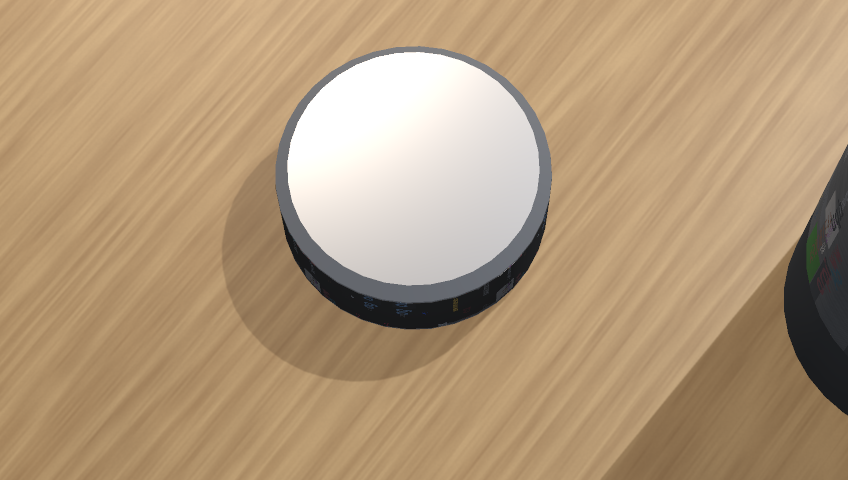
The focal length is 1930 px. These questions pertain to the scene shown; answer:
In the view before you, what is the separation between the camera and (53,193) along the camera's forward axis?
2.043ft

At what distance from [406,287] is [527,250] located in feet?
0.132

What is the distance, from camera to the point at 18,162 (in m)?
0.626

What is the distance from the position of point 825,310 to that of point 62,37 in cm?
26.6

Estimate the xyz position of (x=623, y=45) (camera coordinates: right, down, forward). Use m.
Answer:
(0.066, -0.065, 0.640)

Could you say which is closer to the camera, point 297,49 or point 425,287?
point 425,287

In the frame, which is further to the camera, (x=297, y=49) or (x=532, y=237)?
(x=297, y=49)

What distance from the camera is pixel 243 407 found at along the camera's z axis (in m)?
0.598

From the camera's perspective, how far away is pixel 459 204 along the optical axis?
583mm

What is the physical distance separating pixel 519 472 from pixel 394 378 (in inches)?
1.92

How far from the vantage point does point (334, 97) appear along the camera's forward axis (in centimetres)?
59.5

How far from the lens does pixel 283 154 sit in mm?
591

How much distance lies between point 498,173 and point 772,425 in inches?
4.54

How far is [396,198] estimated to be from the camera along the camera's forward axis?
584mm

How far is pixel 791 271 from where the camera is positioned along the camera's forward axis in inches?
23.57

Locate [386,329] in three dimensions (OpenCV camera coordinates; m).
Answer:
(-0.012, 0.028, 0.606)
